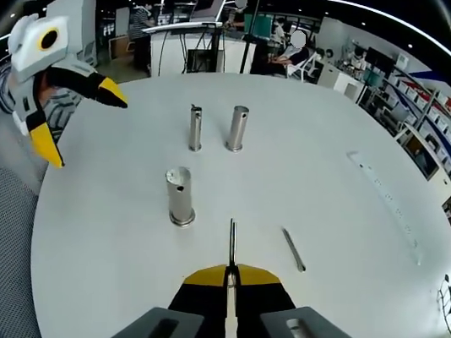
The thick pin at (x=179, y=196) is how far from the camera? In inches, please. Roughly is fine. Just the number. 6
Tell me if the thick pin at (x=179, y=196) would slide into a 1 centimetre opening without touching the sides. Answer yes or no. No
